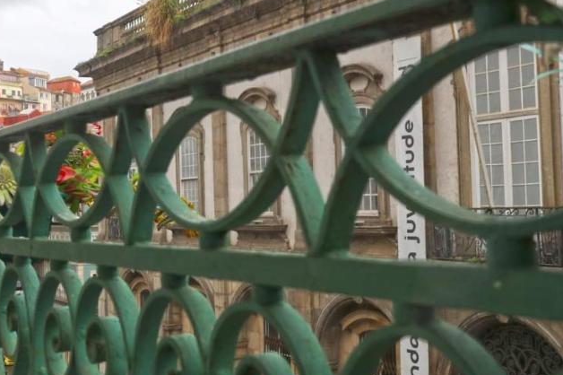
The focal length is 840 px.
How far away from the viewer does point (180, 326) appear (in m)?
14.7

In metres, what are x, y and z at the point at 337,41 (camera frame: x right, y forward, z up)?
(0.05, 0.70, 0.12)

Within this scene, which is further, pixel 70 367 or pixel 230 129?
pixel 230 129

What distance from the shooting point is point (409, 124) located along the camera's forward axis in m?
9.63

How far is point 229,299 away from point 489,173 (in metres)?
4.46

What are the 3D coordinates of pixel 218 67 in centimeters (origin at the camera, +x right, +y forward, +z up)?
(-6, 84, 12)

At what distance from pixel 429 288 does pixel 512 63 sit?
9.30 m

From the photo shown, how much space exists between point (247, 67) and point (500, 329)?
9.22 m

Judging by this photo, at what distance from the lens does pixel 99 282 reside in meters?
1.11

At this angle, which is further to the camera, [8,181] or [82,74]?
[82,74]

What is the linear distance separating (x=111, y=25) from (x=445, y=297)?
677 inches

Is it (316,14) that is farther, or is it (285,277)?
(316,14)

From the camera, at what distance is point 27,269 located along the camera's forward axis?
134 cm

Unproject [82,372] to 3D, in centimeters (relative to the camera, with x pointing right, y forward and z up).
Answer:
(-27, 115, -25)

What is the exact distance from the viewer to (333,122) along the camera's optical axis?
0.71m

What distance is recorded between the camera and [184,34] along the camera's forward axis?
14.4 m

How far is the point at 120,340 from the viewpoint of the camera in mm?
1111

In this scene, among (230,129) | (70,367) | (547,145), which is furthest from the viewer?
(230,129)

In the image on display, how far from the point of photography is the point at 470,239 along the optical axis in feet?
30.9

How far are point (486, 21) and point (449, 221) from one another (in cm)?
14

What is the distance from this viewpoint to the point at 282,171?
76cm

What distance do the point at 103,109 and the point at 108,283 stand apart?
229 millimetres

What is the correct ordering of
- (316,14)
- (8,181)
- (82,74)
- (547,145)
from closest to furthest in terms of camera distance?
(8,181) < (547,145) < (316,14) < (82,74)
